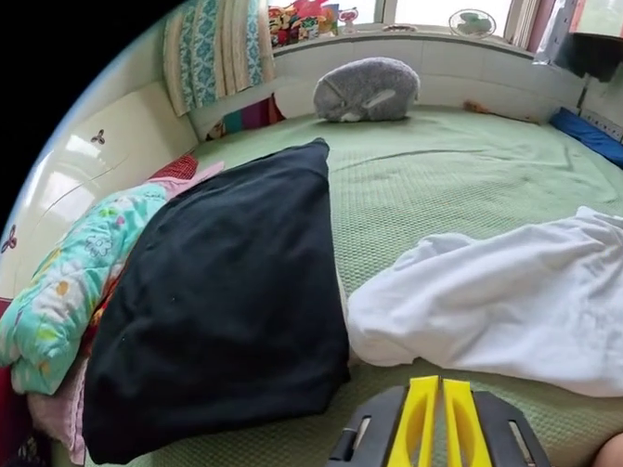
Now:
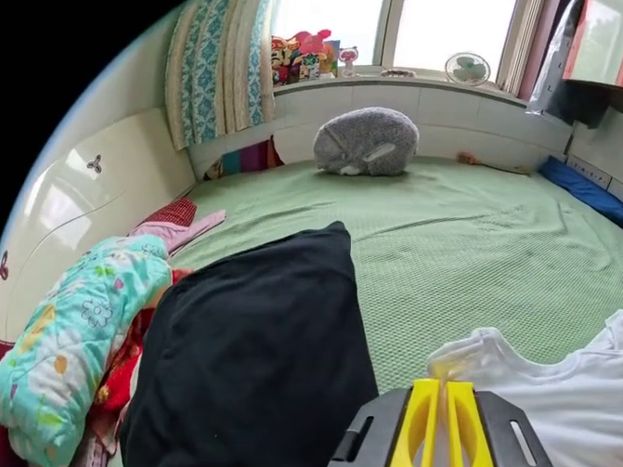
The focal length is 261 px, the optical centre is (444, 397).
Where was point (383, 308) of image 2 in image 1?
[362, 216]
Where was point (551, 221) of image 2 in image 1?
[555, 159]
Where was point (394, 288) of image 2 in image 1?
[376, 200]
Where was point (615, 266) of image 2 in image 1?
[621, 203]
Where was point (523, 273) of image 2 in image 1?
[516, 193]
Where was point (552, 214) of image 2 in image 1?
[558, 155]
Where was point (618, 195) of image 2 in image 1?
out of view
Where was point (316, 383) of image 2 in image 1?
[271, 252]
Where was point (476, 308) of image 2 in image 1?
[460, 216]
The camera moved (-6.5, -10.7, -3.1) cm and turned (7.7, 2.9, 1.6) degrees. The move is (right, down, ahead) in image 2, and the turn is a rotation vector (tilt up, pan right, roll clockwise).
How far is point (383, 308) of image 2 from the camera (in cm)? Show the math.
Match in image 1: (362, 216)
Lens distortion: too large to triangulate
Depth ~ 45.9 cm
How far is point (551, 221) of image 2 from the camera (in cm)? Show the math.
Match in image 1: (555, 159)
Lens distortion: too large to triangulate
Depth ~ 85.0 cm
